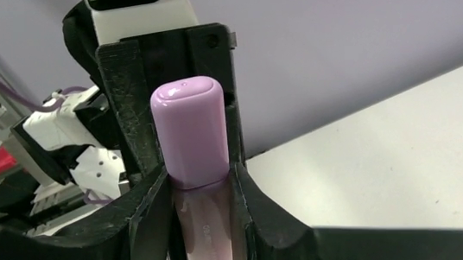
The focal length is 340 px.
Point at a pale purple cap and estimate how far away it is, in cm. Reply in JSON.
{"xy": [186, 106], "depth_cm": 11.2}
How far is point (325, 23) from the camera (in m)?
0.655
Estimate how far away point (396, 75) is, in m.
0.734
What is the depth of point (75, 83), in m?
0.643
